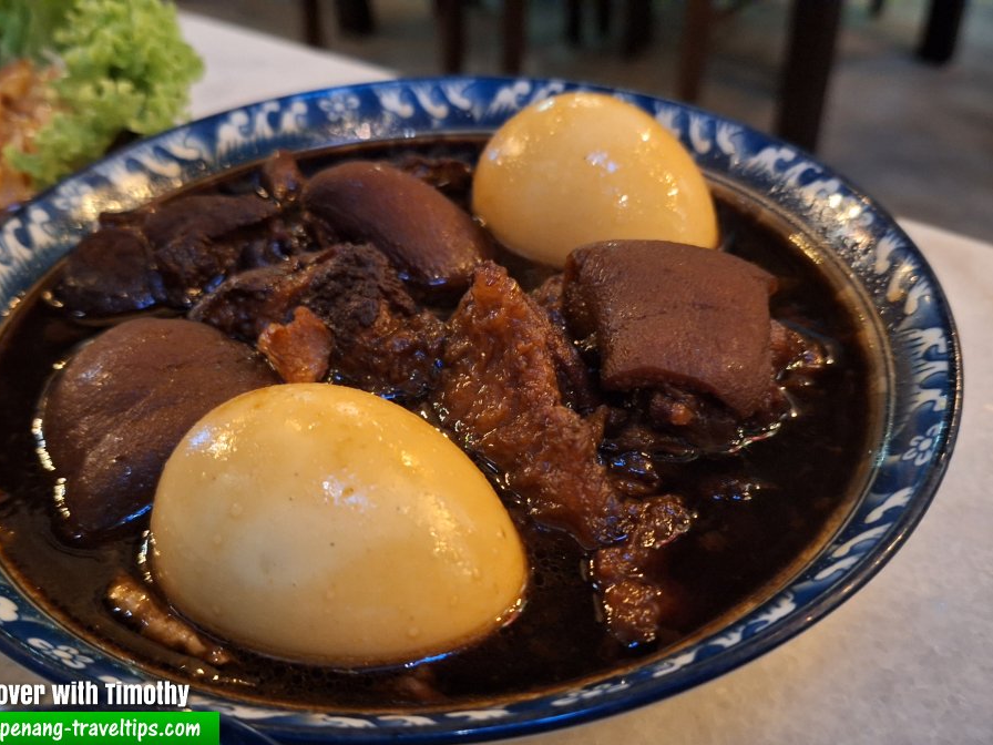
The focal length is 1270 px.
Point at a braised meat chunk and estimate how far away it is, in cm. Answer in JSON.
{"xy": [550, 446], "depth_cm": 20.8}
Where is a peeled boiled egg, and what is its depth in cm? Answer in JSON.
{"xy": [331, 531], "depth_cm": 17.8}
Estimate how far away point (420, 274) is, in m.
0.253
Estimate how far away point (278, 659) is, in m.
0.183
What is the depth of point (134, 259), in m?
0.251
